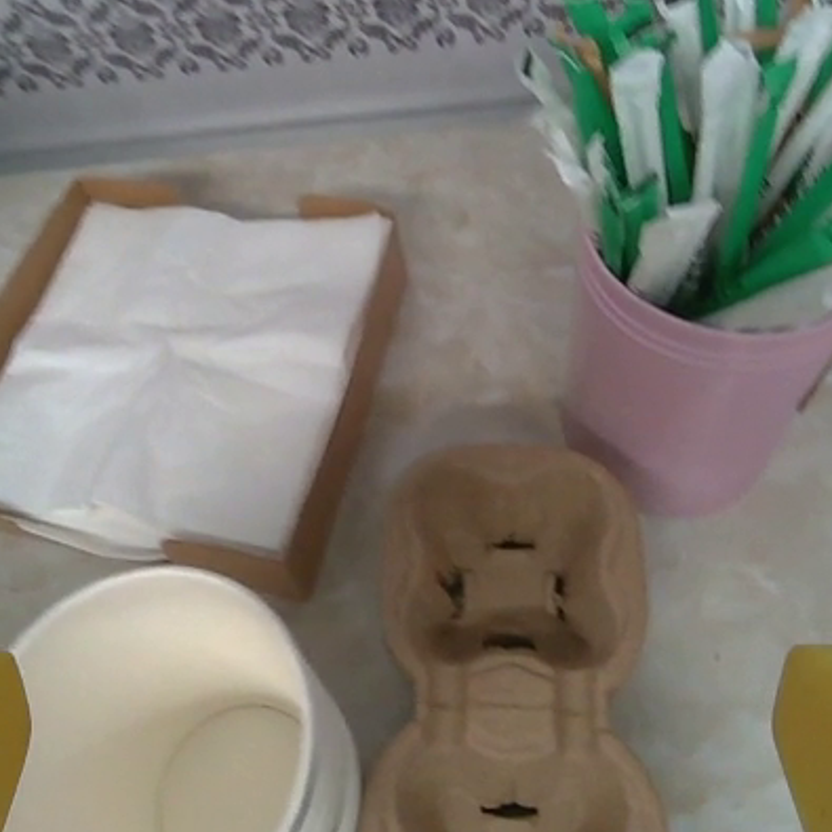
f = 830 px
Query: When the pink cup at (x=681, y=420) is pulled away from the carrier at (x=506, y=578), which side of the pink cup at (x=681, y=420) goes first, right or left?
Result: right
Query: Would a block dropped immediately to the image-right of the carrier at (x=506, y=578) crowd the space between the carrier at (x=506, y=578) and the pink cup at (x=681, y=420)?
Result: yes
